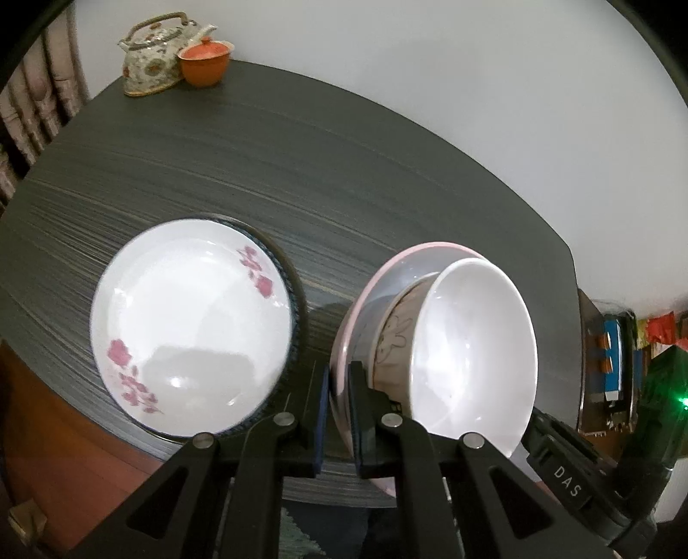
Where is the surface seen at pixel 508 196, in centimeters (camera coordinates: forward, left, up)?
(44.7, -35.2, 20.9)

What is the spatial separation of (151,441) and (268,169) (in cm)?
28.6

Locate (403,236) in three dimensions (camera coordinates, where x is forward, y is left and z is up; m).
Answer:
(0.300, -0.074, 0.070)

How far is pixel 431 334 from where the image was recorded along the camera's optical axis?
6.26 inches

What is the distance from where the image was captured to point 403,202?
12.54 inches

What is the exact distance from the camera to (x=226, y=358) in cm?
18.4

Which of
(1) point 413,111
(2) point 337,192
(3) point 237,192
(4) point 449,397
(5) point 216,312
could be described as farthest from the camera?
(1) point 413,111

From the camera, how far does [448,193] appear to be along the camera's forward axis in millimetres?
361

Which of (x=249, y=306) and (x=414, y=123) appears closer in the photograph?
(x=249, y=306)

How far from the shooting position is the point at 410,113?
37.9 centimetres

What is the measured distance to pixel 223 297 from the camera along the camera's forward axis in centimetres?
19.2

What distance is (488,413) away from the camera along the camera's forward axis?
0.143m

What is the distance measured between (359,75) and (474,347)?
17.49 inches

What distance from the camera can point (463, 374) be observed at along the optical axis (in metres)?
0.159

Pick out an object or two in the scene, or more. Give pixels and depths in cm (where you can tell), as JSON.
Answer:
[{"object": "white bowl", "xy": [469, 353], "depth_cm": 15.8}, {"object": "rabbit-patterned bowl", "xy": [393, 339]}, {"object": "blue-patterned plate", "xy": [292, 275]}, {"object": "floral teapot", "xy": [154, 56]}, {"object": "orange cup", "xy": [204, 62]}]

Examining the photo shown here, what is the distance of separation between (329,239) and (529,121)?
427 millimetres

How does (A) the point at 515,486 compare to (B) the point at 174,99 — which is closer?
(A) the point at 515,486

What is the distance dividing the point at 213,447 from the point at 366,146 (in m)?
0.372
